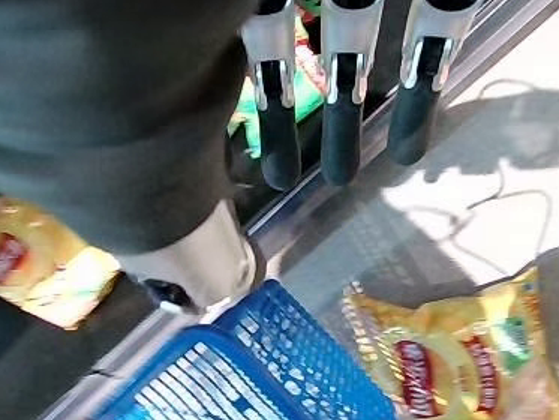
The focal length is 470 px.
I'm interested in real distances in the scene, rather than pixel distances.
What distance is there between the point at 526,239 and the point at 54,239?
653 millimetres

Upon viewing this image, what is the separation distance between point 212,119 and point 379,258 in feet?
2.087

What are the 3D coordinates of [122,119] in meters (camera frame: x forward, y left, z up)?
(0.068, 0.023, 0.013)

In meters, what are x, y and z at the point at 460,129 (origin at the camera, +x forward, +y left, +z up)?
(0.668, -0.252, 0.111)

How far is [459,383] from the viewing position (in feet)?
2.000

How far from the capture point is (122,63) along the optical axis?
61 mm

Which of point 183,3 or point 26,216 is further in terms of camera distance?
point 26,216

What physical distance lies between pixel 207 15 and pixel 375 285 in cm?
65.7

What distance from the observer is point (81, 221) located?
89mm

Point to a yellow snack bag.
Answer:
[468, 360]

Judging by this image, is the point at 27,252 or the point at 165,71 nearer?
the point at 165,71

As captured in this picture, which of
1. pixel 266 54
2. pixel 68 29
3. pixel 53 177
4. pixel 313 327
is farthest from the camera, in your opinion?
pixel 313 327

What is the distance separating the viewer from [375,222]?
69.9cm

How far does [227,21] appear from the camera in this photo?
70mm

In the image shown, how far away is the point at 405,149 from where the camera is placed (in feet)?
0.615

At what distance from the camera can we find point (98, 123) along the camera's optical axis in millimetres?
67

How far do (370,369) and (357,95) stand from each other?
553mm

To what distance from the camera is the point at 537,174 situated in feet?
2.056
